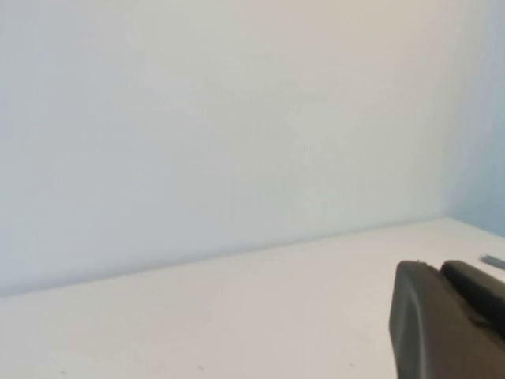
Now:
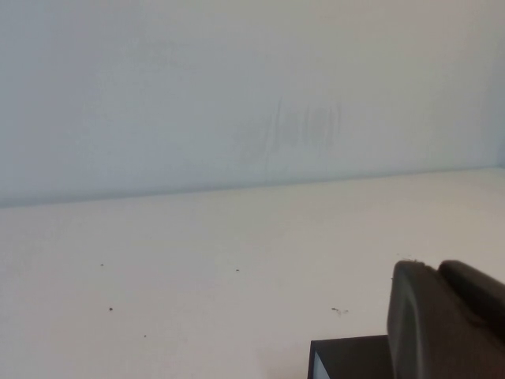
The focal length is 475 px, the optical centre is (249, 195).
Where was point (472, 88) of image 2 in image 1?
[414, 151]
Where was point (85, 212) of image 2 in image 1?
[41, 303]
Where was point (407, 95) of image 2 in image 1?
[354, 162]
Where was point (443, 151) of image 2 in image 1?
[392, 209]
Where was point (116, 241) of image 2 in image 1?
[74, 339]
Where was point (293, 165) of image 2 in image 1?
[250, 235]
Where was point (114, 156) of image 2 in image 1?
[69, 244]
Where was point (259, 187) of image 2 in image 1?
[218, 259]
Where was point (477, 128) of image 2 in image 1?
[422, 186]
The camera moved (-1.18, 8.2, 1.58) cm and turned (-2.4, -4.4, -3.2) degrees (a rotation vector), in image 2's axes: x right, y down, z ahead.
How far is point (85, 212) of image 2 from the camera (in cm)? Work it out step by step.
Match in image 1: (41, 303)
Lens distortion: small
Corrected for the turn = (41, 303) rotated by (2.4, 4.4, 3.2) degrees = (80, 269)
Shift in y = 269 - 212 = 57 px
Pixels from centre = 269 - 195 = 74 px
Depth = (focal length · move down - pixels from centre · move ahead) / shift = (475 · 8.2 - 74 · 1.58) / 57 = (3895 - 116.92) / 57 = 3778.08 / 57 = 66.3 cm
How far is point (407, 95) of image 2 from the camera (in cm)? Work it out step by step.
Match in image 1: (354, 162)
Lens distortion: small
Corrected for the turn = (354, 162) rotated by (2.4, 4.4, 3.2) degrees = (396, 148)
Shift in y = 148 - 95 = 53 px
Pixels from centre = 148 - 195 = -47 px
Depth = (focal length · move down - pixels from centre · move ahead) / shift = (475 · 8.2 - (-47) · 1.58) / 53 = (3895 - (-74.26)) / 53 = 3969.26 / 53 = 74.9 cm
